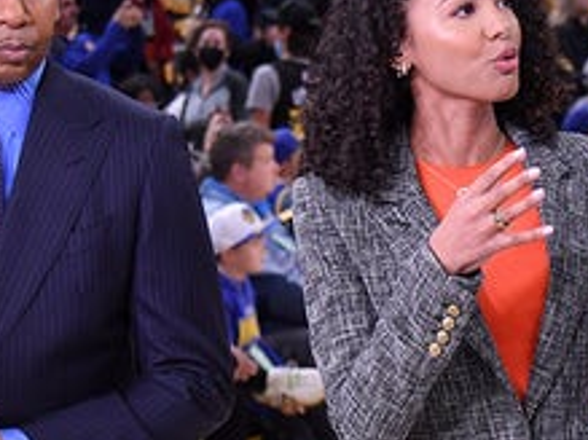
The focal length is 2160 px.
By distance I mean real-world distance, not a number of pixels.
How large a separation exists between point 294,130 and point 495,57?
636 cm

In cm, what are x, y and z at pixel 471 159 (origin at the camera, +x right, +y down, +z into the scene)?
(24, -8, 295)

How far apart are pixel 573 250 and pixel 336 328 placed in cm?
34

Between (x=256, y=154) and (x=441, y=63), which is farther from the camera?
(x=256, y=154)

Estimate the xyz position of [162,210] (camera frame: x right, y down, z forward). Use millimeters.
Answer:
(-169, -12, 2795)

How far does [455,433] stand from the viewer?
2.80 meters

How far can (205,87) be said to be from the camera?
958 centimetres

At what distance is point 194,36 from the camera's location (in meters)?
9.85

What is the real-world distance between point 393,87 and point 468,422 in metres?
0.48

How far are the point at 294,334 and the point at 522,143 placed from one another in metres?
4.35

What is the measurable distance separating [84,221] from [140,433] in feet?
0.91

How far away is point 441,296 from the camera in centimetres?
263

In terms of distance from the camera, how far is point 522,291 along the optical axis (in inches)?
112

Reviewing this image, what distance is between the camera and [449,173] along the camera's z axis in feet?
9.62

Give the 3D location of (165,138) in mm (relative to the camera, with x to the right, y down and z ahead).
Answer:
(-169, -108, 2854)

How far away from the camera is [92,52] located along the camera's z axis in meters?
10.5

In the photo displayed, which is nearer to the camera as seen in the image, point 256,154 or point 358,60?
point 358,60

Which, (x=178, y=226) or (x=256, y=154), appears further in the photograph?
(x=256, y=154)

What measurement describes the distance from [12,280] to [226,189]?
4473 mm

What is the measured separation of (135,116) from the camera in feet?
9.36

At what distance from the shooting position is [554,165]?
292 centimetres
